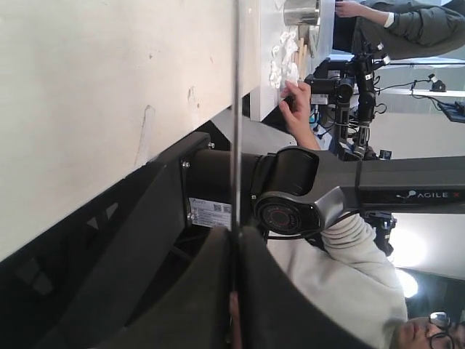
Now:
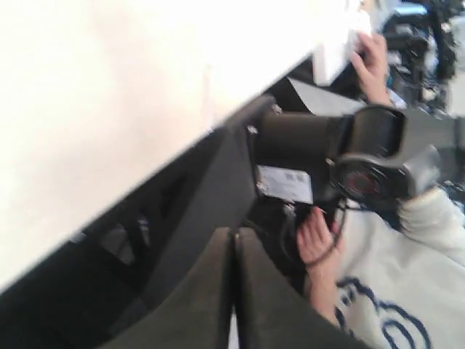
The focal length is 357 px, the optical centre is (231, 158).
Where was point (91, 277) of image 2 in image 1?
[8, 309]
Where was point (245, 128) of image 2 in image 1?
[179, 162]
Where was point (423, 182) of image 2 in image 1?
[330, 217]
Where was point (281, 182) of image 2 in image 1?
[209, 212]
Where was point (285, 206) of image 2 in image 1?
hidden
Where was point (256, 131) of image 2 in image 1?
[188, 166]
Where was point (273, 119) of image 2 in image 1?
[205, 155]
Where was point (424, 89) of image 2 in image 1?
[348, 127]
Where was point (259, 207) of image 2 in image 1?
[187, 236]
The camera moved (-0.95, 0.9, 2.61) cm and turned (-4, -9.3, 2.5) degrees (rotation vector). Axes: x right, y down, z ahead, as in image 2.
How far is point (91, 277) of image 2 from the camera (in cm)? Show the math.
Same point in image 1: (8, 309)
Lens distortion: small
Corrected for the turn = (8, 309) rotated by (4, 9.3, -2.5) degrees = (92, 277)
Parallax in x = 92 − 91 = 1 px, too small to triangulate
Depth ≈ 28.4 cm
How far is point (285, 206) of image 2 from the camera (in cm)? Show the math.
Same point in image 1: hidden, so can't triangulate
Depth ≈ 44.1 cm
